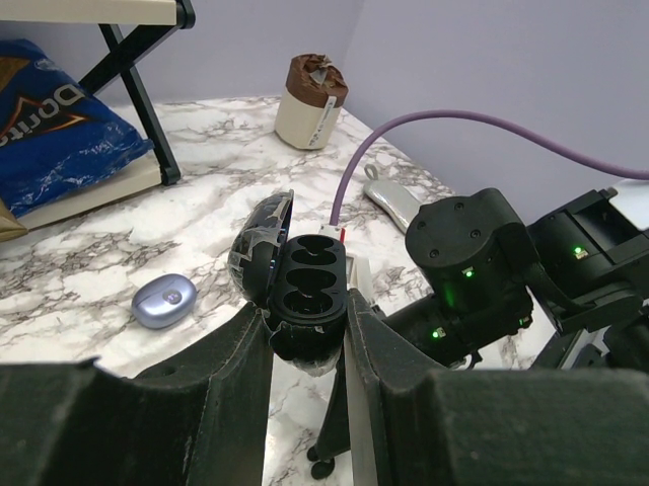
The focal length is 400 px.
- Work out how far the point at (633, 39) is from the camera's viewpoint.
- About 23.1 in from the camera.
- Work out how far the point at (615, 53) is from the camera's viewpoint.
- About 23.8 in from the camera.
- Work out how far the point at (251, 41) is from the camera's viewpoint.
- About 29.6 in from the camera.
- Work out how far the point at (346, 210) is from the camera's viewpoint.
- About 25.0 in from the camera.
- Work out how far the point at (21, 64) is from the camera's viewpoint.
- About 18.3 in from the camera.
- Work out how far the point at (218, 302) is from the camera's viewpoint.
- About 17.0 in from the camera.
